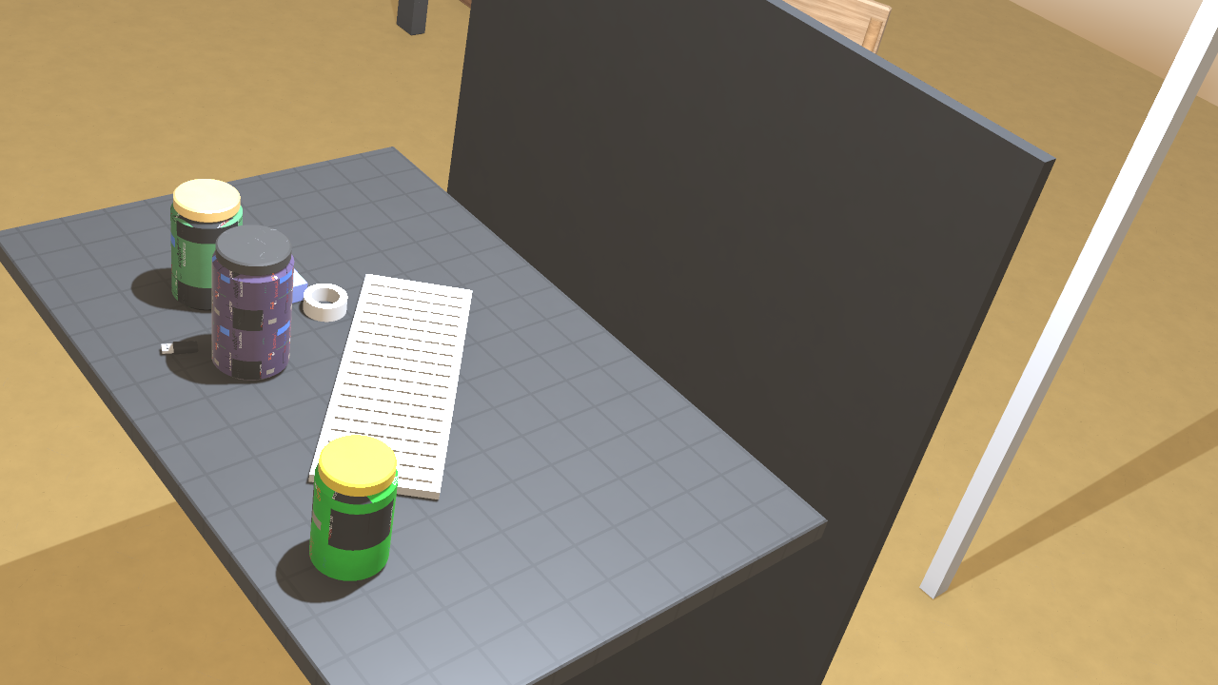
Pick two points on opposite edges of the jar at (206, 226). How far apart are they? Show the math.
Physical size ≈ 14.7 cm
Edges: (206, 179), (206, 309)
Apparent size = 309 − 179 = 130 px
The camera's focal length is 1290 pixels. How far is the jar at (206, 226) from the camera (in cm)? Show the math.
Distance = focal length × physical size / apparent size = 1290 × 14.7 / 130 = 145.9 cm
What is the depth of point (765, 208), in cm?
148.6
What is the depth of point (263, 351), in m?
1.363
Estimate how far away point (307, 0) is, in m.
4.243
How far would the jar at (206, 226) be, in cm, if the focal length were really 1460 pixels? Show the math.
Distance = focal length × physical size / apparent size = 1460 × 14.7 / 130 = 165.1 cm
